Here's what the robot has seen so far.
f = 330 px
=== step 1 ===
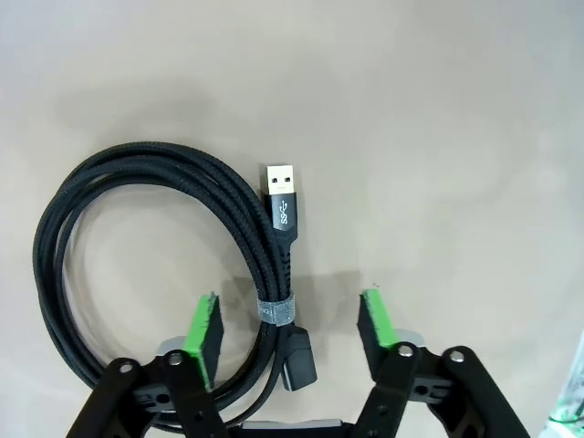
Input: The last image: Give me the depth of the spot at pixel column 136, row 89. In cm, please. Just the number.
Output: 13.6
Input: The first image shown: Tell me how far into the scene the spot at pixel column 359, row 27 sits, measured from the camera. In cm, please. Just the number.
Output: 13.6
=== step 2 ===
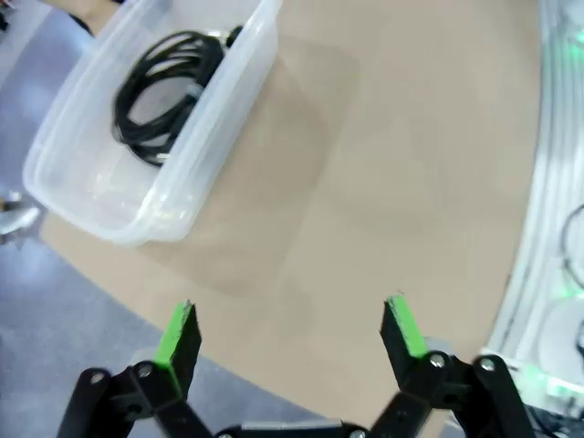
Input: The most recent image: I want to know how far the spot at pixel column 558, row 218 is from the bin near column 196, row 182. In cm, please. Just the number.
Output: 56.4
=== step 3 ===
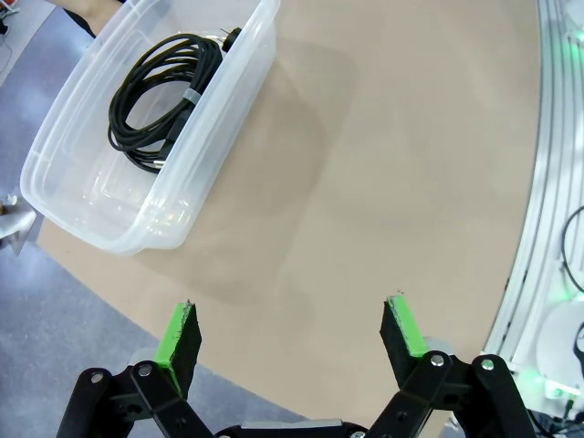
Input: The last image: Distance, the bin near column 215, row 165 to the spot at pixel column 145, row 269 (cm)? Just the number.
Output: 14.8
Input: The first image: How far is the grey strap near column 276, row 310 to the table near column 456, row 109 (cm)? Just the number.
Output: 13.1
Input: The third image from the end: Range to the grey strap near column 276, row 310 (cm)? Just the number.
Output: 14.0
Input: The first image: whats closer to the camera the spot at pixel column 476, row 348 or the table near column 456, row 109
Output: table near column 456, row 109
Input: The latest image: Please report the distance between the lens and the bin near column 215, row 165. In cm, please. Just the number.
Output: 35.2
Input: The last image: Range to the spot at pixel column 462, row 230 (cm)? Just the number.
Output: 32.0
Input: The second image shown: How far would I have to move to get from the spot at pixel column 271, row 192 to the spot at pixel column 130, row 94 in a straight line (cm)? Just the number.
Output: 22.9
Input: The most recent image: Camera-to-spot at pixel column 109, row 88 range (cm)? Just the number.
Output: 36.4
